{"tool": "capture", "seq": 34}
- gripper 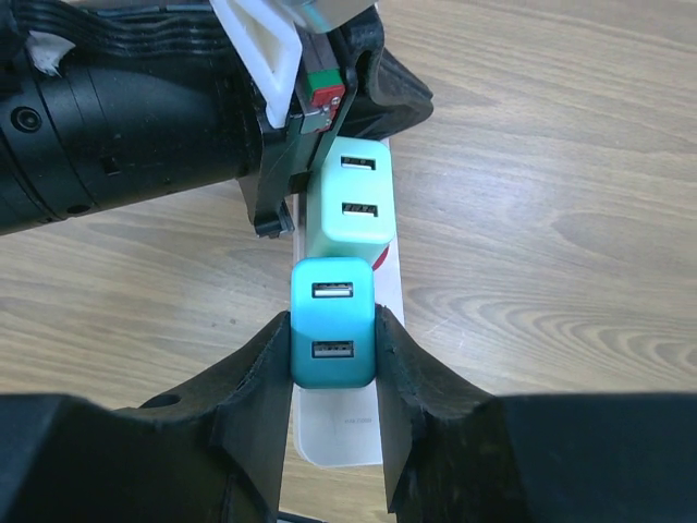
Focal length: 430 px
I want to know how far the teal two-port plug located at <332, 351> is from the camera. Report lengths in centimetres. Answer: 12.1 centimeters
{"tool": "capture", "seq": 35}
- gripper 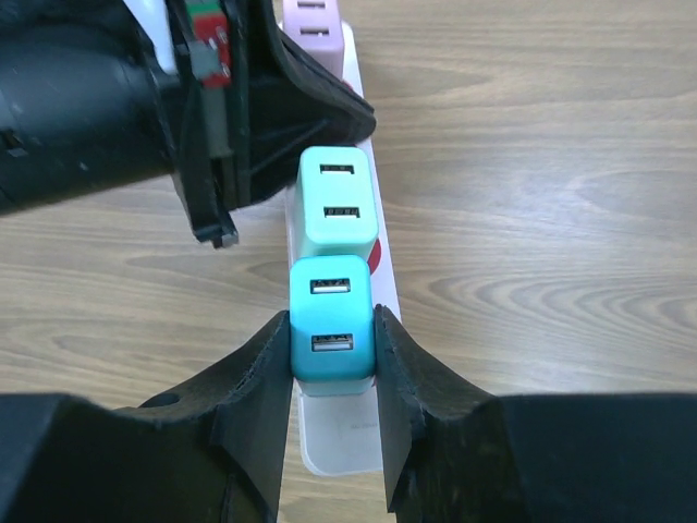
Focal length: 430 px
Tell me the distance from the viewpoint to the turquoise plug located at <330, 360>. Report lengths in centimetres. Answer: 12.1 centimeters
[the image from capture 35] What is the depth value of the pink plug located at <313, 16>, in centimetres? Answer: 18.7 centimeters
